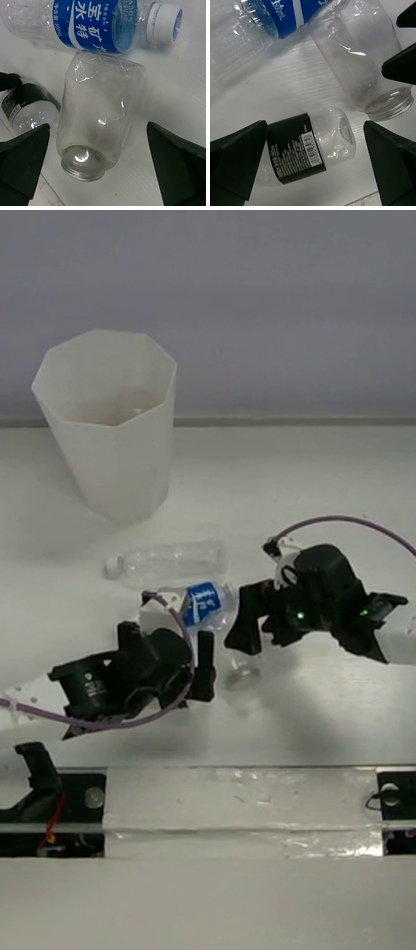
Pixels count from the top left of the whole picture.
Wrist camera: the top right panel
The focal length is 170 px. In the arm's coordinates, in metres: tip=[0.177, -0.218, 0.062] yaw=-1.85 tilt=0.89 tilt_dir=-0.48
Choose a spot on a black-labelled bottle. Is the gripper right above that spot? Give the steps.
Black-labelled bottle: pixel (307, 150)
Spot straight below the gripper: (315, 123)
Offset right in the image ≈ -0.008 m
Offset up in the image ≈ -0.021 m
Image right, in the arm's axes = (cos(yaw), sin(yaw)) = (cos(-1.85), sin(-1.85)) = (-0.276, -0.961)
Image up, in the arm's axes = (-sin(yaw), cos(yaw)) = (0.961, -0.276)
Move = offset right × image right + offset up × image up = -0.008 × (-0.276, -0.961) + (-0.021) × (0.961, -0.276) = (-0.018, 0.013) m
New position = tip + move = (0.177, -0.218) + (-0.018, 0.013) = (0.159, -0.205) m
Distance to move = √((-0.018)² + 0.013²) = 0.022 m
Lined up (within 0.02 m)? 0.022 ≥ 0.02, so no
